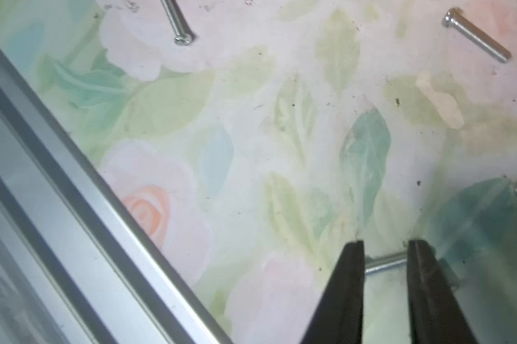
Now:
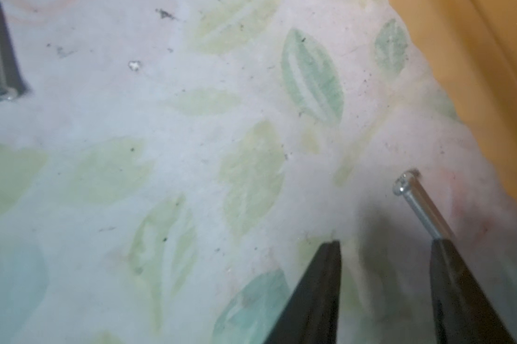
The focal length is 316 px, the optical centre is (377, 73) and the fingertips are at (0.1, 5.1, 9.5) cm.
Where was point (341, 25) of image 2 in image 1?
out of view
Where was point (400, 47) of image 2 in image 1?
out of view
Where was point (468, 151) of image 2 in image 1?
out of view
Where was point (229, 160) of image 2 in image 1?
[320, 42]
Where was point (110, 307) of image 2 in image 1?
[271, 156]
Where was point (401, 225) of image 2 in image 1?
[457, 53]
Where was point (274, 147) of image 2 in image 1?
[347, 24]
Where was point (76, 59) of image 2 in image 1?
[216, 9]
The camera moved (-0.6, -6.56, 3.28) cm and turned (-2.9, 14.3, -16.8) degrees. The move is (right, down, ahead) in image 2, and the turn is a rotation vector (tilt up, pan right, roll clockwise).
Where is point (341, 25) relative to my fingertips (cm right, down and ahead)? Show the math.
Match in image 1: out of view, so can't triangulate
Estimated depth ≈ 12.6 cm
Right of the camera = (x − centre x) × depth / focal length = (341 − 377) × 12.6 / 316 = -1.4 cm
Down from the camera = (y − centre y) × depth / focal length = (25 − 73) × 12.6 / 316 = -1.9 cm
Offset = (right, down, depth) − fingertips = (-1.4, -1.9, 12.6) − (0.1, 5.1, 9.5) = (-1.5, -7.0, 3.1) cm
Between the fingers? no
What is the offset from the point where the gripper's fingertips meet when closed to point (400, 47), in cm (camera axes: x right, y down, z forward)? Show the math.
Match in image 1: out of view, so can't triangulate
Estimated depth ≈ 12.9 cm
Right of the camera = (x − centre x) × depth / focal length = (400 − 377) × 12.9 / 316 = 0.9 cm
Down from the camera = (y − centre y) × depth / focal length = (47 − 73) × 12.9 / 316 = -1.1 cm
Offset = (right, down, depth) − fingertips = (0.9, -1.1, 12.9) − (0.1, 5.1, 9.5) = (0.8, -6.2, 3.4) cm
Between the fingers? no
